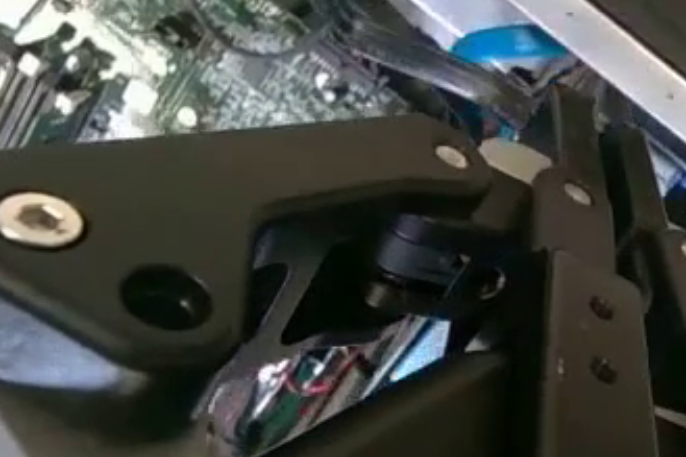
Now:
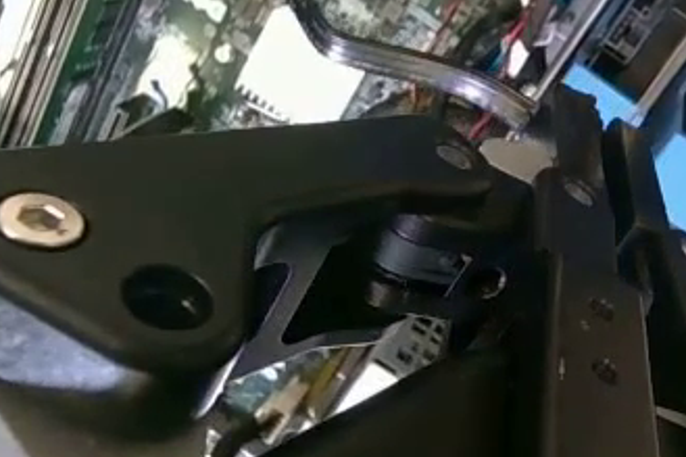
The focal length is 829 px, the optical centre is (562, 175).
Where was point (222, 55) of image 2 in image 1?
hidden
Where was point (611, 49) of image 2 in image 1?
hidden
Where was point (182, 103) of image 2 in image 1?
hidden
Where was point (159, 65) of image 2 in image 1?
hidden
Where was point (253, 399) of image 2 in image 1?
out of view
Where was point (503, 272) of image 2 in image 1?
on the gripper
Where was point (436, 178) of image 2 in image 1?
on the gripper
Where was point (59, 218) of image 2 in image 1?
on the gripper
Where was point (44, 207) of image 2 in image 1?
on the gripper
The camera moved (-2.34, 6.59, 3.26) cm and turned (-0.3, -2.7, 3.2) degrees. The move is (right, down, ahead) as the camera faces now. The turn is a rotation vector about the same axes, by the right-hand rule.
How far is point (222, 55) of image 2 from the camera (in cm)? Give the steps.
Match in image 1: hidden, so can't triangulate
Depth ≈ 35.3 cm
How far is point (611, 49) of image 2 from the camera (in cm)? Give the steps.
Match in image 1: hidden, so can't triangulate
Depth ≈ 19.6 cm
